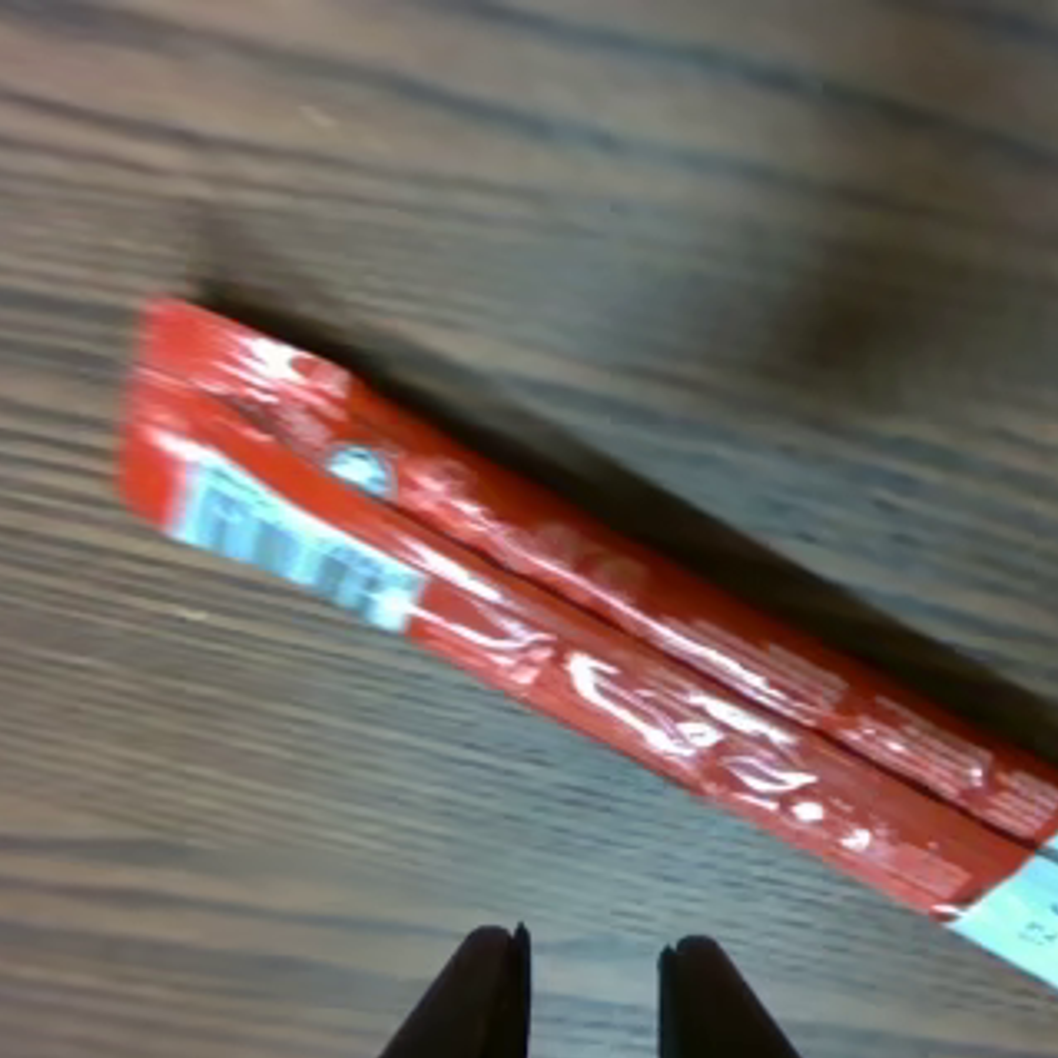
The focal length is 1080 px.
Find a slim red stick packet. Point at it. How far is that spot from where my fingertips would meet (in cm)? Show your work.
Where the fingertips would meet: at (598, 987), depth ≈ 9.5 cm
Slim red stick packet: at (290, 475), depth ≈ 12.9 cm
Forward = object depth - fingertip depth = 12.9 - 9.5 = 3.4 cm
Right of the fingertips ≈ -3.7 cm
Down from the fingertips ≈ -4.9 cm
Total distance = √(forward² + right² + down²) = √(3.4² + (-3.7)² + (-4.9)²) = 7.0 cm
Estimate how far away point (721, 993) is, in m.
0.08
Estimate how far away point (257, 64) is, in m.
0.12
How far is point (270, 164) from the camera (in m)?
0.12
